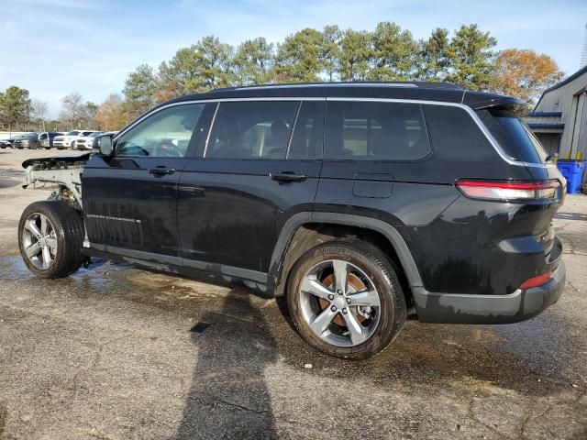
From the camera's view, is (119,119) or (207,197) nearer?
(207,197)

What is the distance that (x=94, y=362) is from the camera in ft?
10.5

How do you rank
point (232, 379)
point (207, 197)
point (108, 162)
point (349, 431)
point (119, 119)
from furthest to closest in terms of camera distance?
point (119, 119) → point (108, 162) → point (207, 197) → point (232, 379) → point (349, 431)

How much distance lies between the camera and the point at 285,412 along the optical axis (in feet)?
8.79

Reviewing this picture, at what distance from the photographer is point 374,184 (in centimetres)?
312

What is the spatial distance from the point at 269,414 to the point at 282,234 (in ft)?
4.20

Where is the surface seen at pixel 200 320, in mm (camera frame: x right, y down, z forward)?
(-799, 862, 4023)

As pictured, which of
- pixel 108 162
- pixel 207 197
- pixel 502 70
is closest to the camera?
pixel 207 197

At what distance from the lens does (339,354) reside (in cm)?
329

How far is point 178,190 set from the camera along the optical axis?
12.8 feet

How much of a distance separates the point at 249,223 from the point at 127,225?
1.37 m

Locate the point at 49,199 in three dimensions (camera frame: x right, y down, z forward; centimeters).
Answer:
(-281, -24, 541)

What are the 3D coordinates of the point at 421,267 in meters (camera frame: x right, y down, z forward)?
(0.83, 0.31, 3.03)

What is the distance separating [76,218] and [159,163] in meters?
1.36

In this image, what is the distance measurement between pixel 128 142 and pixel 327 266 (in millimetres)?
2384

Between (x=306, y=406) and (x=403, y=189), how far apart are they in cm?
146

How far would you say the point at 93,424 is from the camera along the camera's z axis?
252 cm

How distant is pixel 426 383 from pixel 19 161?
93.2ft

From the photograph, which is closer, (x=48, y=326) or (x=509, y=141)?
(x=509, y=141)

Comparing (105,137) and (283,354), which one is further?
(105,137)

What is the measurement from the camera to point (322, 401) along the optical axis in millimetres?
2811

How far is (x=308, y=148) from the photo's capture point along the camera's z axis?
3.46m

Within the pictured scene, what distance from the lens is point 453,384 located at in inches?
120
